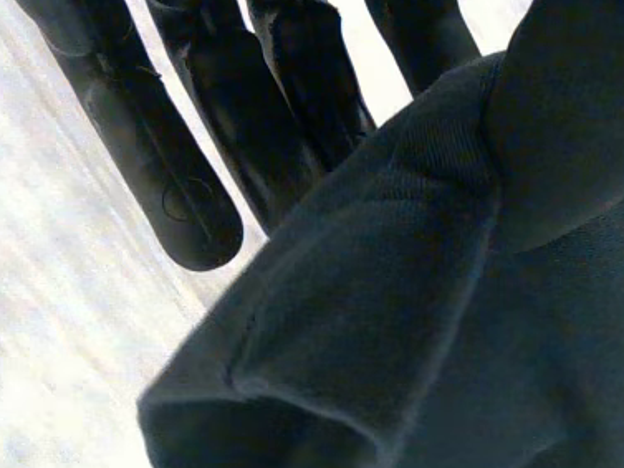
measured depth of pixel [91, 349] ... 25.8 inches.
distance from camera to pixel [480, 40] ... 34.6 inches.
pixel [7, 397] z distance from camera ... 24.6 inches.
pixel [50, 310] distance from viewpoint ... 25.4 inches.
